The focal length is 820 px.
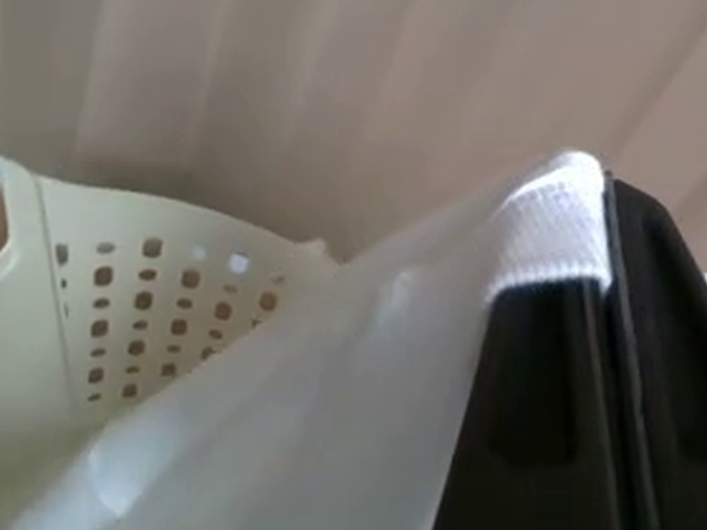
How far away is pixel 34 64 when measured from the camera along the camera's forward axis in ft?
3.099

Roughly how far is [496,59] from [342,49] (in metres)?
0.159

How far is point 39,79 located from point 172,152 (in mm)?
153

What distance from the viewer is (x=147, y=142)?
3.277 feet

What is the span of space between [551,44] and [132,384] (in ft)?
1.729

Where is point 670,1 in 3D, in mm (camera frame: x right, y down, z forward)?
(312, -264, 772)

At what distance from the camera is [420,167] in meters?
0.979

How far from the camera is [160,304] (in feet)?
2.512

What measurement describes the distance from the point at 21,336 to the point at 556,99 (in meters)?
0.555

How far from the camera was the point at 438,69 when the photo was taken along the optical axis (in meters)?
0.873

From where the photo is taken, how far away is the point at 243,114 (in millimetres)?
951

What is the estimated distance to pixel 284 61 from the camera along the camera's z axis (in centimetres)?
88.4

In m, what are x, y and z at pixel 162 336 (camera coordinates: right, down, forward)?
(-0.165, 0.064, 0.793)

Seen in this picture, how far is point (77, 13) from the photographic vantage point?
0.875 metres

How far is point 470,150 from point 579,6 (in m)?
0.219

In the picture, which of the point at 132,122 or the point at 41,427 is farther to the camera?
the point at 132,122

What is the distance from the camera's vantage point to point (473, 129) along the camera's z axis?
925mm

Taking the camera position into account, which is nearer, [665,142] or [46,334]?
[46,334]

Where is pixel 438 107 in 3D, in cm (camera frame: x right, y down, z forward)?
(9.4, -17.4, 90.8)

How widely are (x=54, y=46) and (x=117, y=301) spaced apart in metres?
0.319
